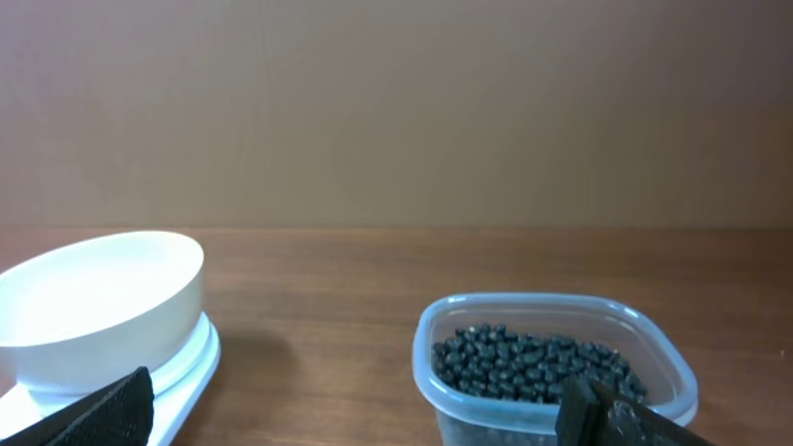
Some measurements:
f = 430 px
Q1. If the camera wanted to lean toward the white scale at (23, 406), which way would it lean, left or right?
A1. left

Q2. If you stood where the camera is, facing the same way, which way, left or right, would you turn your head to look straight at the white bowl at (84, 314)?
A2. left

